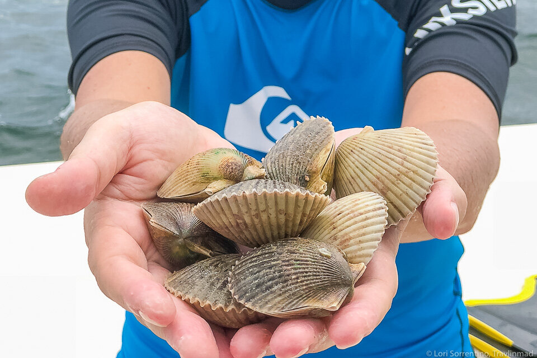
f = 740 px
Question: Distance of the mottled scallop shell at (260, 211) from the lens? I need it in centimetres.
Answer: 33.2 centimetres

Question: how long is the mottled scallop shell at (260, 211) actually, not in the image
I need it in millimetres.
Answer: 61 millimetres

